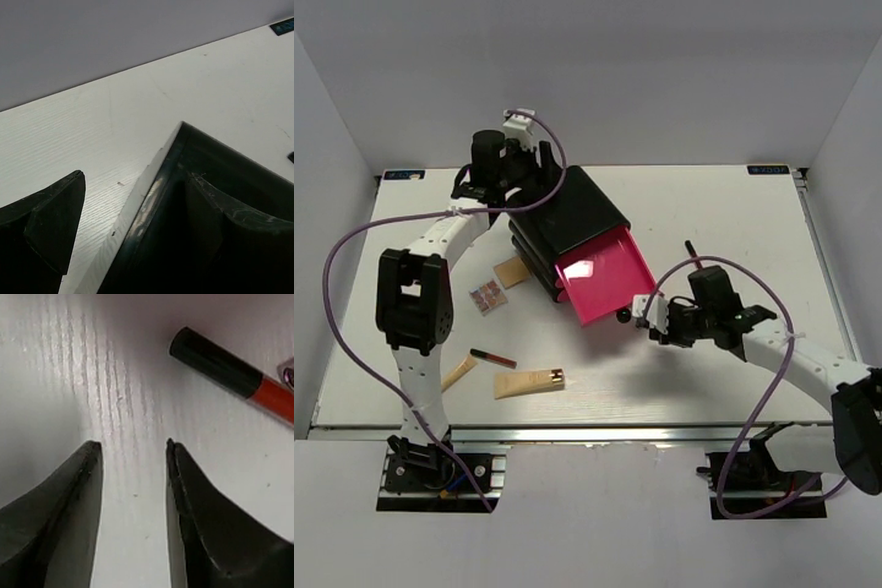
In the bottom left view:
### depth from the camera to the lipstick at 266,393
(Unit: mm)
216 millimeters

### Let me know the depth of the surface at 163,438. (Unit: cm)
21.6 centimeters

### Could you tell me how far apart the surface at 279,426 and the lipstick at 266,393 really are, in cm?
2.3 centimeters

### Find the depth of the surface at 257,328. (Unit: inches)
8.6 inches

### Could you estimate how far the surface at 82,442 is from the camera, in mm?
206 millimeters

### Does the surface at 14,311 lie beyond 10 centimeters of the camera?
Yes

